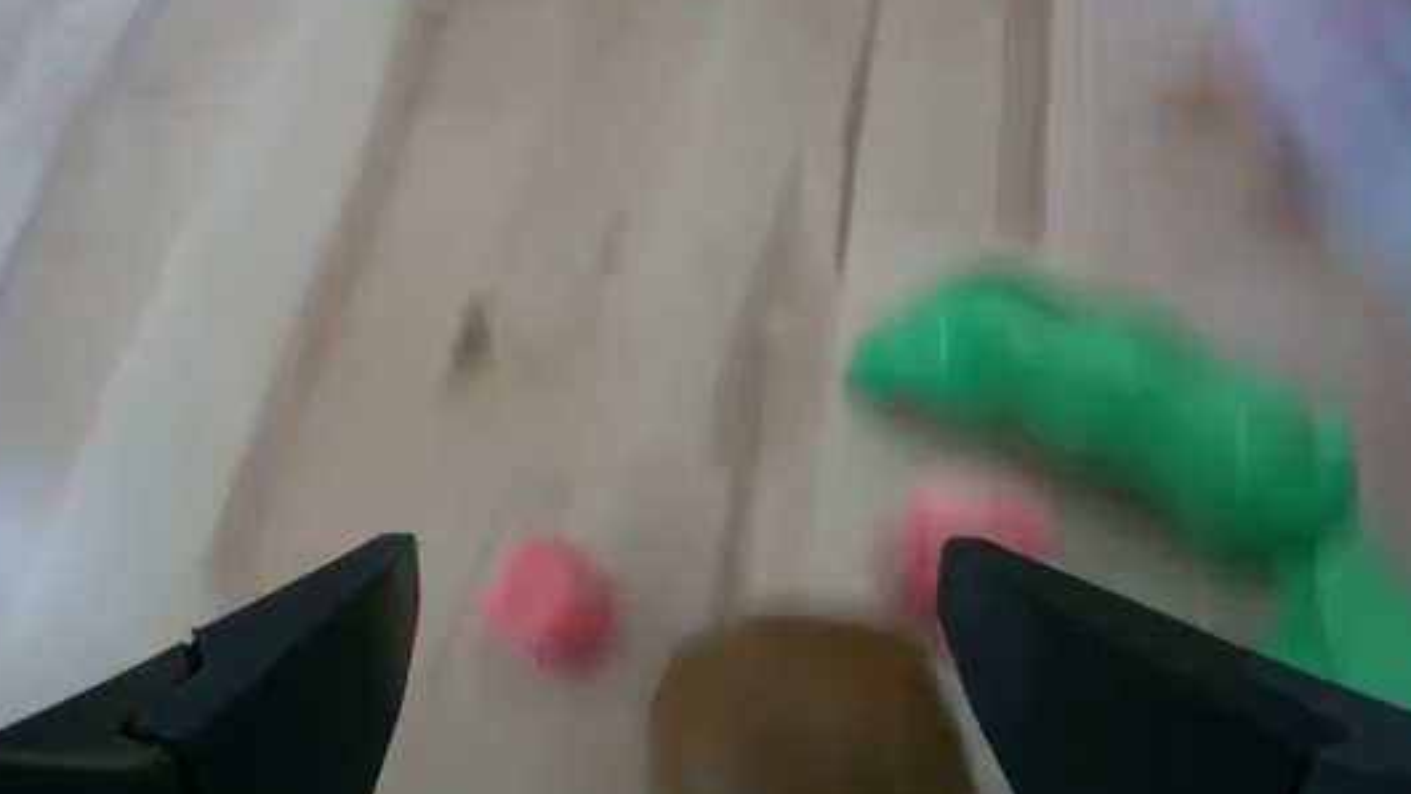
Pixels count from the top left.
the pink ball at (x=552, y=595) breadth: 2.9 centimeters.
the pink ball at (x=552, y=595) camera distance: 18.1 centimeters.
